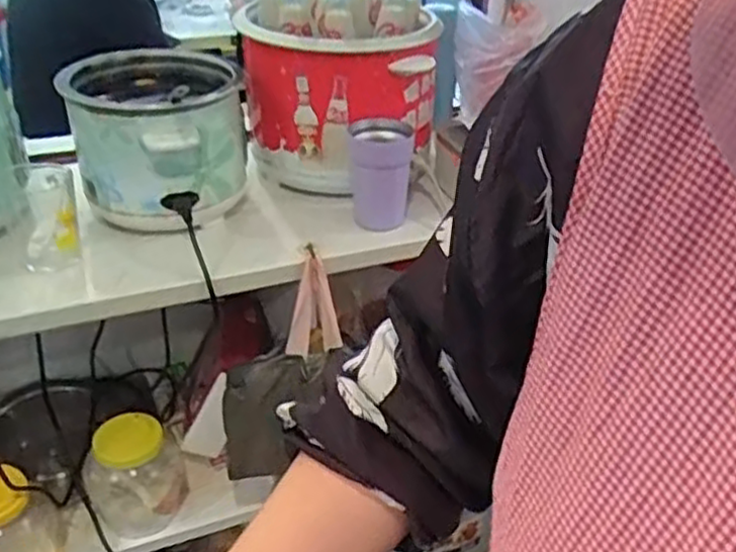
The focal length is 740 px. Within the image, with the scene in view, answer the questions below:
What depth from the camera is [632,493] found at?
22.9 centimetres

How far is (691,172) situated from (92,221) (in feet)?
2.822

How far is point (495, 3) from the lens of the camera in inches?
41.44

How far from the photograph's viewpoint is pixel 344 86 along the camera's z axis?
0.898 m

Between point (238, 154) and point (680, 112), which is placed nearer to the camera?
point (680, 112)

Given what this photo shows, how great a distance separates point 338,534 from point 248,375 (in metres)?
0.607

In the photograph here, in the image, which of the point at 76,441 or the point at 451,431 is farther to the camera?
the point at 76,441

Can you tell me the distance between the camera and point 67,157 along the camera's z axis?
104.9 cm

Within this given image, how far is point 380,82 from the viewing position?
897mm

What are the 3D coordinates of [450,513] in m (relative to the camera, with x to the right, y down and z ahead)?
(0.049, 0.141, 0.436)

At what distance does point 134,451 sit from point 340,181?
0.503 m

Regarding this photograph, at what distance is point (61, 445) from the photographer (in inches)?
53.26

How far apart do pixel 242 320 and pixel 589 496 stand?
3.132ft

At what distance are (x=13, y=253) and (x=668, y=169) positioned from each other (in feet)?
2.848

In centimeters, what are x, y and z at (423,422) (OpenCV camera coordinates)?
(3.1, 8.3, 41.8)

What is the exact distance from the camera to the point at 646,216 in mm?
234

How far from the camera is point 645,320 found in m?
0.232

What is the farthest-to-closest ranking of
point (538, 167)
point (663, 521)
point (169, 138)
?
1. point (169, 138)
2. point (538, 167)
3. point (663, 521)

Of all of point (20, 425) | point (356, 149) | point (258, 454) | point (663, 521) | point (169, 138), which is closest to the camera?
point (663, 521)

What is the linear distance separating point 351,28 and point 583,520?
2.408 feet

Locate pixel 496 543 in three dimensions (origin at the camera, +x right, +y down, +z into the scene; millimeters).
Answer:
(50, 104, 285)

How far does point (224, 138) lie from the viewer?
900 millimetres

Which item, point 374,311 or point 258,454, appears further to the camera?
point 374,311
